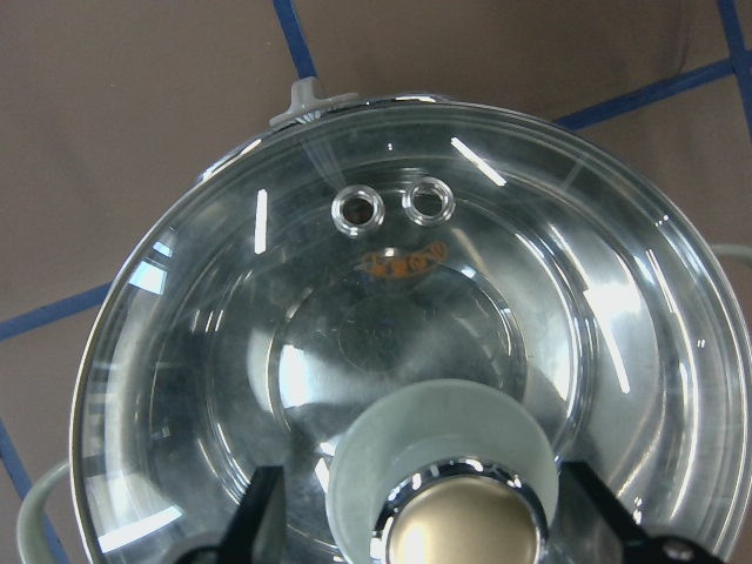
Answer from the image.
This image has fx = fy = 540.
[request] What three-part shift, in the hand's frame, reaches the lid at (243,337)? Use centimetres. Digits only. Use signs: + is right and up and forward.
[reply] -8.0, 2.0, 11.4
